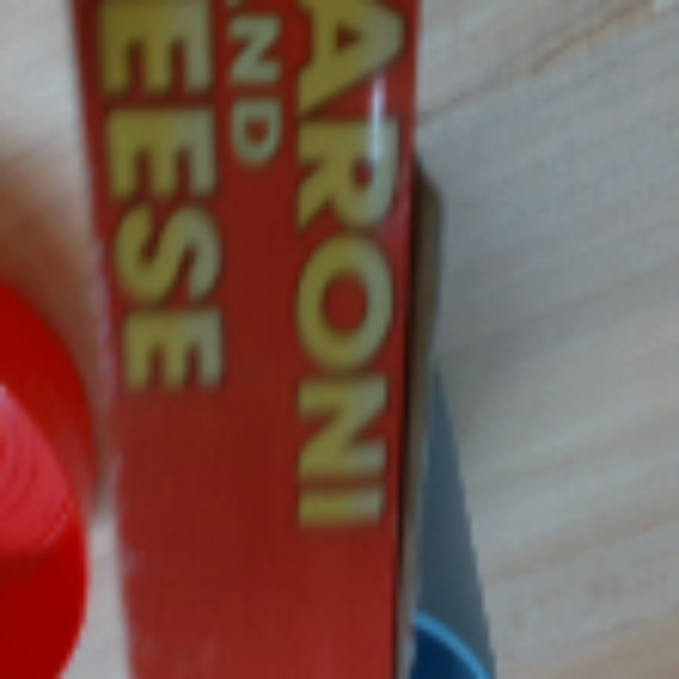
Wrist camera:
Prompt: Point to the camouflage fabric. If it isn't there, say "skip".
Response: skip

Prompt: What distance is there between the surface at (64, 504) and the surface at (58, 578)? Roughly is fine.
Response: 0.02 m

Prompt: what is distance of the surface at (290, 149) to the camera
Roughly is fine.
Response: 0.07 m

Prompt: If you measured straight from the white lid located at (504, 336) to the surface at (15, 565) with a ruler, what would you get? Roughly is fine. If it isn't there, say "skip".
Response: skip

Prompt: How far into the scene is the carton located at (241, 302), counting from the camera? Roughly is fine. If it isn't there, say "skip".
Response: 0.07 m

